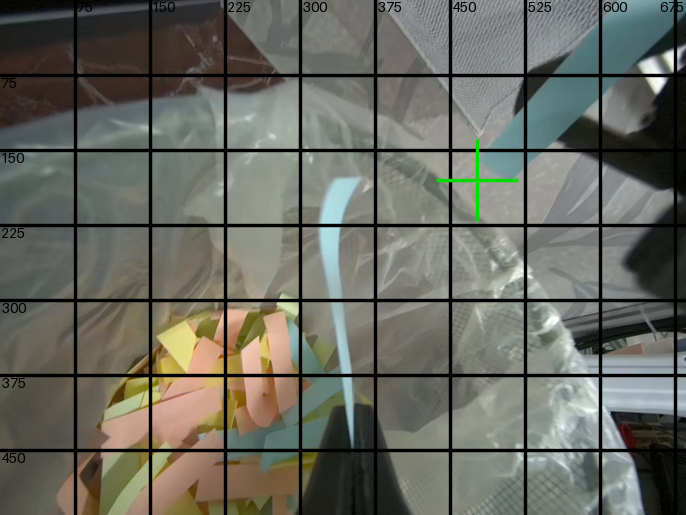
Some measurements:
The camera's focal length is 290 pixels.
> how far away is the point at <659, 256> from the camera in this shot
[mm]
Around 47 mm.
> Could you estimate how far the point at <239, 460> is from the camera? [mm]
Around 224 mm.
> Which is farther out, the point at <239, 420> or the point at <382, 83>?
The point at <382, 83>.
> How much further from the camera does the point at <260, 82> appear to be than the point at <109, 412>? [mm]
Around 281 mm.
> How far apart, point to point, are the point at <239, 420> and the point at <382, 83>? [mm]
Around 524 mm.
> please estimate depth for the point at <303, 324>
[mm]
Around 274 mm.
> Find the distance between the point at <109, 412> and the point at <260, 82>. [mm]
Around 469 mm.
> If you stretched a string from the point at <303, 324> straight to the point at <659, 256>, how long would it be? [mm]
Around 252 mm.
